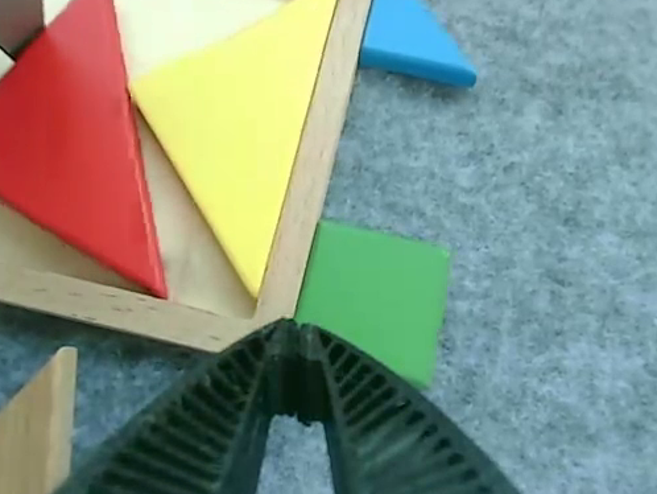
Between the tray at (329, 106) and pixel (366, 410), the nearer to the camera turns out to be pixel (366, 410).
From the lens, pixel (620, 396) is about 15.3 cm away.
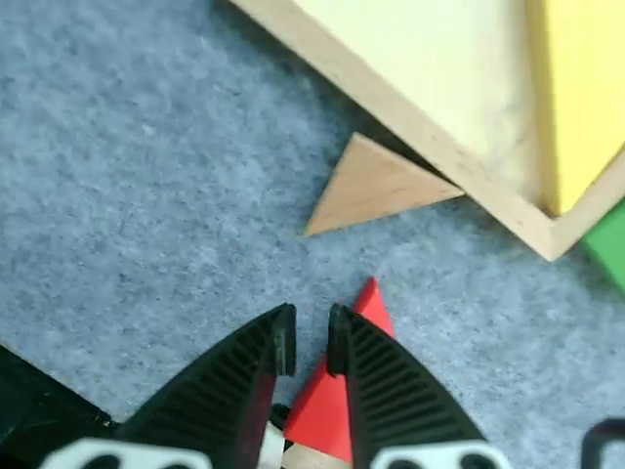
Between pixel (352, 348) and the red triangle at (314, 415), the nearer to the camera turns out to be pixel (352, 348).
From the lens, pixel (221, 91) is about 12.5 cm away.
